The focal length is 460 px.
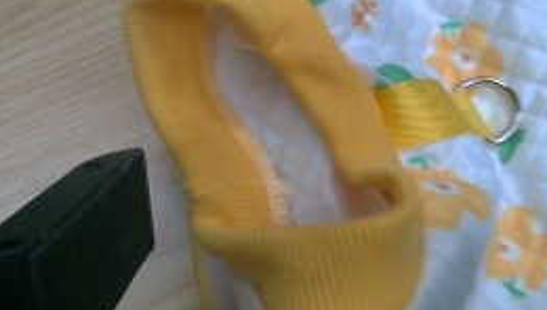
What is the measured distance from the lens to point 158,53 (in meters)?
0.118

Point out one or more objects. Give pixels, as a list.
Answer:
- small metal ring (493, 108)

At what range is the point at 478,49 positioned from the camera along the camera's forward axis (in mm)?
156

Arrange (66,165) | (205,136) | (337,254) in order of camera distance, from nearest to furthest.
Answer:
(337,254), (205,136), (66,165)

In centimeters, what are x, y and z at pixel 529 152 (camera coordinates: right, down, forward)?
(8.4, -0.1, 14.4)

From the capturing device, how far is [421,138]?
0.418 feet

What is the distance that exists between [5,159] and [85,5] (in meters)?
0.064

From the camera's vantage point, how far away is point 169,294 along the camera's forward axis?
0.447 ft

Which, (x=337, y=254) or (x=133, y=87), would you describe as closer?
(x=337, y=254)

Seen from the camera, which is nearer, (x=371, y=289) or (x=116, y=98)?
(x=371, y=289)

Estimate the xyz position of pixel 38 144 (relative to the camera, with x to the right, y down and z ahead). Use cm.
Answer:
(-7.5, -0.3, 15.1)

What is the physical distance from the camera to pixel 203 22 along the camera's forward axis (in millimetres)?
117

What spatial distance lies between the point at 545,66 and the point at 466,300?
3.38 inches

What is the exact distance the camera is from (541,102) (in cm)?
14.8

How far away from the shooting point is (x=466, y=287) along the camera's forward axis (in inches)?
4.50

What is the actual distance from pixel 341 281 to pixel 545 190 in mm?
85

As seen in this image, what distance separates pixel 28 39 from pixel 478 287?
168 millimetres

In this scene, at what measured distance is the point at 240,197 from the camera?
0.376ft
